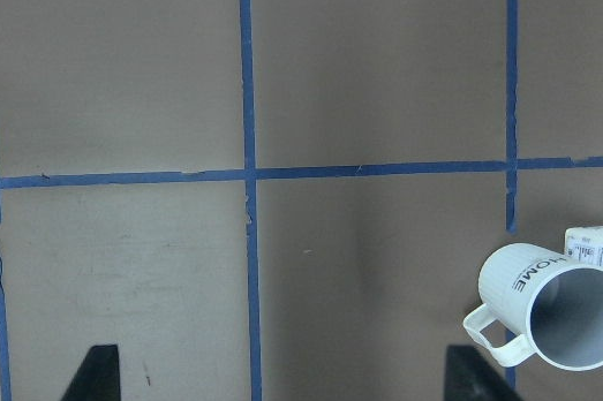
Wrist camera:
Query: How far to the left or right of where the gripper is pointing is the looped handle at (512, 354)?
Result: right: 20.6 cm
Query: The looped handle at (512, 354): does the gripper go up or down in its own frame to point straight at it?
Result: down
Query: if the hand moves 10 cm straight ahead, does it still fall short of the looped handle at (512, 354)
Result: yes
